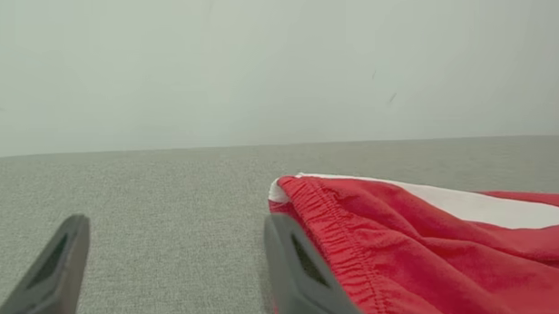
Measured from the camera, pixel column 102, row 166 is 0.379 m away.
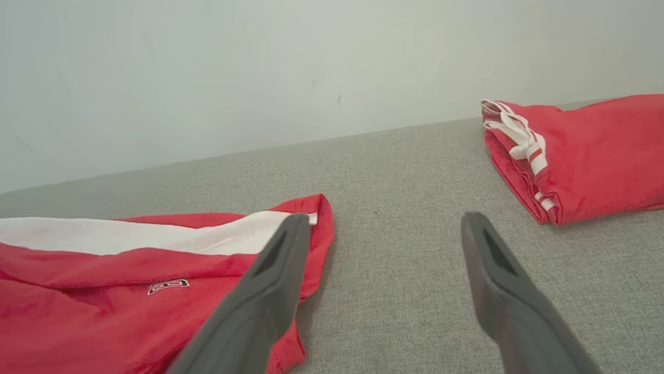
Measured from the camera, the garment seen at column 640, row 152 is 0.219 m away.
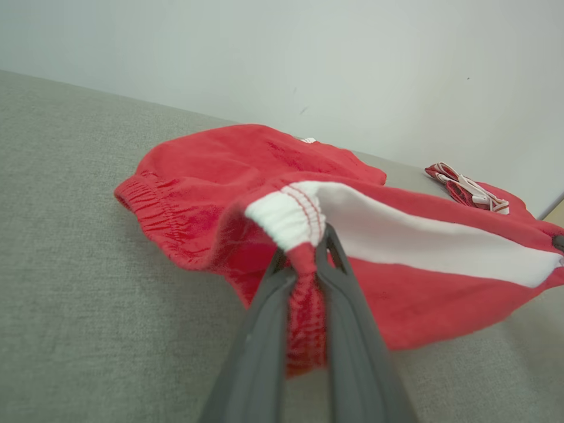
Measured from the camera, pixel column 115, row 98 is 0.311 m away.
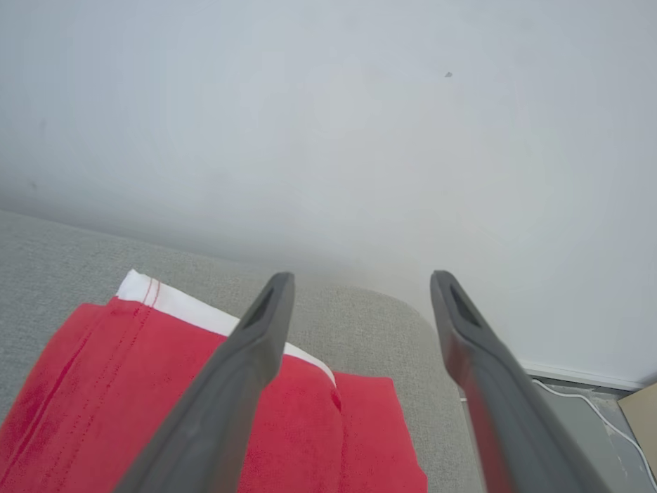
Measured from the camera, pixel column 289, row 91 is 0.325 m away.
